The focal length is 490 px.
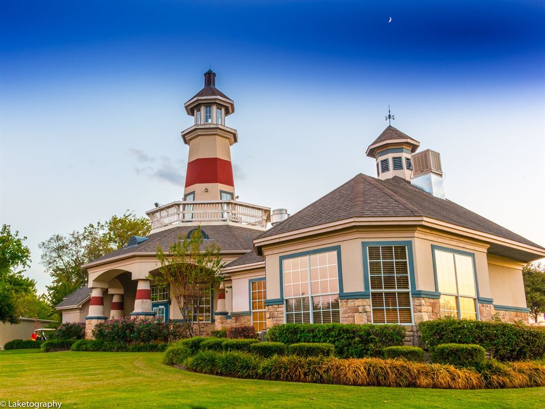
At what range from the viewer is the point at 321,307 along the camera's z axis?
13609mm

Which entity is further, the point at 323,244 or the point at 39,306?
the point at 39,306

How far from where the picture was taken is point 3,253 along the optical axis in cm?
2588

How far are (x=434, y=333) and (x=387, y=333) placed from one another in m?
1.09

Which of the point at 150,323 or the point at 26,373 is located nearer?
the point at 26,373

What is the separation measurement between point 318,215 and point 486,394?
719cm

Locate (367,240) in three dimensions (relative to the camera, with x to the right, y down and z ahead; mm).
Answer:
(2531, 965, 13133)

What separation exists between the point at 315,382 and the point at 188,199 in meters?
21.4

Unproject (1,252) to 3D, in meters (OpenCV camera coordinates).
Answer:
(-14.25, 2.51, 25.80)

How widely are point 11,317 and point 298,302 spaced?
2187 cm

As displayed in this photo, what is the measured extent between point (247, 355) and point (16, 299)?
3230 centimetres

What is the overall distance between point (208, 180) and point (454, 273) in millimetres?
18424

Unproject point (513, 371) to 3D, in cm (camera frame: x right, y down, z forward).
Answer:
(480, 333, 977)

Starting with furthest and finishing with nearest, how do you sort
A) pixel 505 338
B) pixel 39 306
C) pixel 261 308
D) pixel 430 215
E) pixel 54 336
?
pixel 39 306 → pixel 54 336 → pixel 261 308 → pixel 430 215 → pixel 505 338

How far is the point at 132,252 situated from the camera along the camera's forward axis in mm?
22562

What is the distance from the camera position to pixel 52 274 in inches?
1684

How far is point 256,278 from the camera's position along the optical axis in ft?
65.2

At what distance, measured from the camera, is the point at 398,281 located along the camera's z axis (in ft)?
42.1

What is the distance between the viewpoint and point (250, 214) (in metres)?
28.2

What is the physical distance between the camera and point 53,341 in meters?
22.3

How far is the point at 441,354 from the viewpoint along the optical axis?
1033 centimetres

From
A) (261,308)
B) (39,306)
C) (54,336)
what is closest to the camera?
(261,308)
